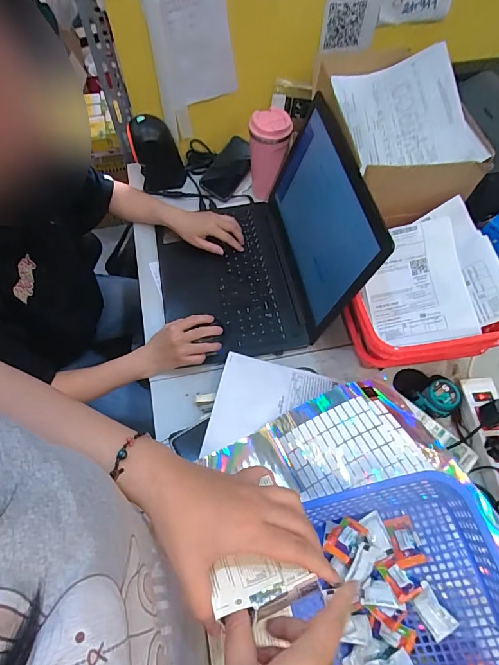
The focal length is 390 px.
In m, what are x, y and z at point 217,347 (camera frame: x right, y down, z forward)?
(-0.057, 0.027, 0.682)

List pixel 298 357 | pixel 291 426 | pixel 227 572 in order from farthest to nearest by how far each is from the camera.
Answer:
pixel 298 357
pixel 291 426
pixel 227 572

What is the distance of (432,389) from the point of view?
2.071 ft

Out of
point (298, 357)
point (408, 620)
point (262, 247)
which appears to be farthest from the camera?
point (262, 247)

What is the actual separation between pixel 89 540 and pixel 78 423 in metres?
0.138

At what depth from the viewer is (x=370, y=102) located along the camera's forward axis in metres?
0.781

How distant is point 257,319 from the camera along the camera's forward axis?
73.1 cm

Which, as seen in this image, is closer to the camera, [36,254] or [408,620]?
[408,620]

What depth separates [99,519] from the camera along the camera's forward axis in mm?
222

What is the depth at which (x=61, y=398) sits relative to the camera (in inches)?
13.40

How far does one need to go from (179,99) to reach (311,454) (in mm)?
958

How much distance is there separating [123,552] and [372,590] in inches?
13.75

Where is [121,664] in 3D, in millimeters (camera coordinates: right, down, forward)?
(-64, 166, 186)

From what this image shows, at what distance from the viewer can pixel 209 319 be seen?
2.236 ft

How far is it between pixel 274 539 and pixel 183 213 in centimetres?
67.6

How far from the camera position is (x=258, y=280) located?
0.783 meters

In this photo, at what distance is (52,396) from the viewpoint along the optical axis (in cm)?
34.0

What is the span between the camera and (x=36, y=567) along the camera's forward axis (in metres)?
0.187

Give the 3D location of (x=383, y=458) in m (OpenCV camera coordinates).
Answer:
(0.180, 0.170, 0.517)

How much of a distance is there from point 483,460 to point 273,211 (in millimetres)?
625

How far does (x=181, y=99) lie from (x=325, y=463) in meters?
0.974

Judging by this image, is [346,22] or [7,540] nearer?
[7,540]
